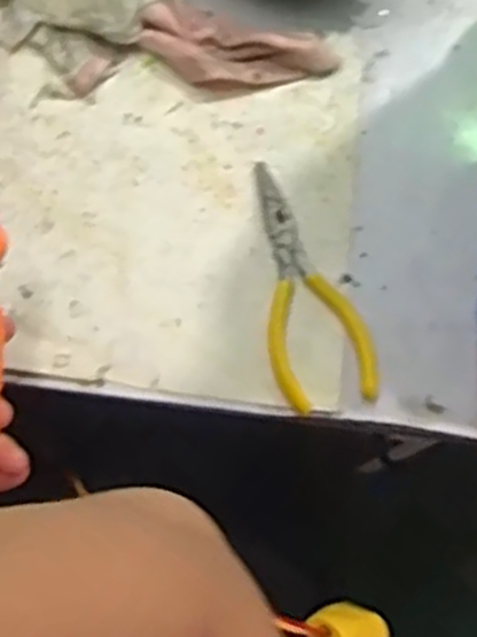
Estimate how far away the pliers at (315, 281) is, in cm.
46.0
